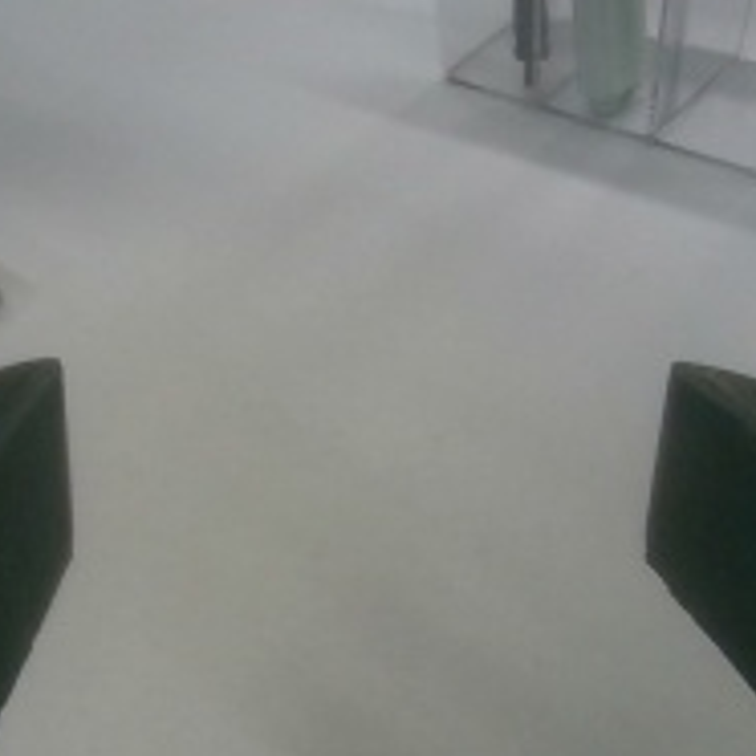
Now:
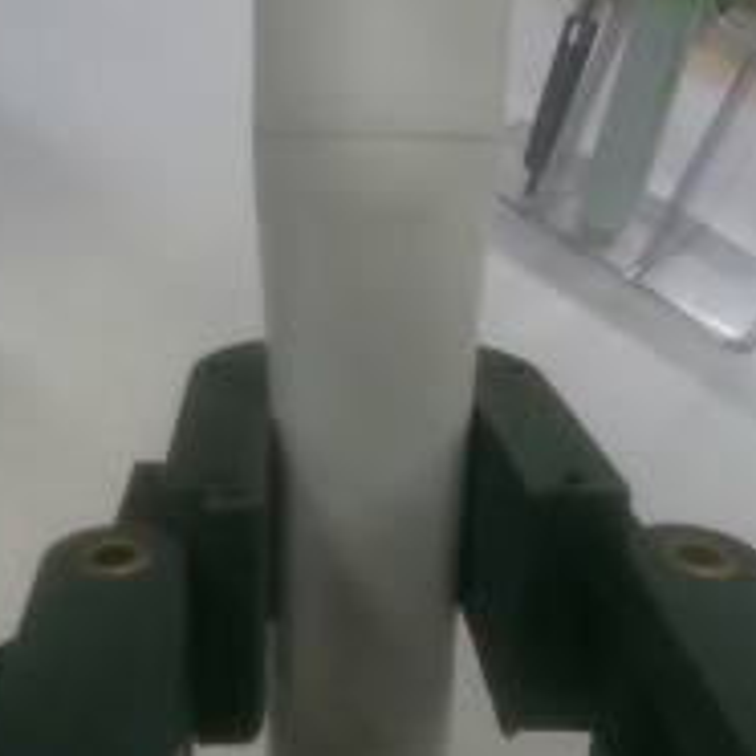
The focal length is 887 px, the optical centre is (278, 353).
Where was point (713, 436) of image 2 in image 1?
[754, 282]
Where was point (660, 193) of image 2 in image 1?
[655, 33]
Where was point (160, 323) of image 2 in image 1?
[168, 309]
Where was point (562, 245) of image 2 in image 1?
[573, 126]
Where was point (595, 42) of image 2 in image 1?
out of view
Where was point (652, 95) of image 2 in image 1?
out of view
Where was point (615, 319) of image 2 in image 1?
[637, 185]
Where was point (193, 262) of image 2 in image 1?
[196, 244]
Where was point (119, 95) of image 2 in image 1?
[122, 107]
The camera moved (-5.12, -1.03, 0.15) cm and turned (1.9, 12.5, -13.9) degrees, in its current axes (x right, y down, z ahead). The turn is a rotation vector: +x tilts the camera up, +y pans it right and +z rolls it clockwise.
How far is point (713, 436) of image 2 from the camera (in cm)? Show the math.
In image 1: (754, 282)
Lens distortion: small
Corrected for the turn = (754, 282) rotated by (-1.9, -12.5, 13.9) degrees = (529, 400)
Disparity in x = 529 - 713 = -184 px
Pixels from centre = 529 - 278 = 251 px
Depth = (focal length · move right - pixels from centre · move ahead) / disparity = (887 · (-5.12) - 251 · 0.15) / (-184) = (-4541.44 - 37.65) / (-184) = -4579.09 / (-184) = 24.9 cm
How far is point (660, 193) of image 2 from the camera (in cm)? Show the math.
In image 1: (655, 33)
Lens distortion: small
Corrected for the turn = (655, 33) rotated by (-1.9, -12.5, 13.9) degrees = (498, 156)
Disparity in x = 498 - 660 = -162 px
Pixels from centre = 498 - 278 = 220 px
Depth = (focal length · move right - pixels from centre · move ahead) / disparity = (887 · (-5.12) - 220 · 0.15) / (-162) = (-4541.44 - 33) / (-162) = -4574.44 / (-162) = 28.2 cm
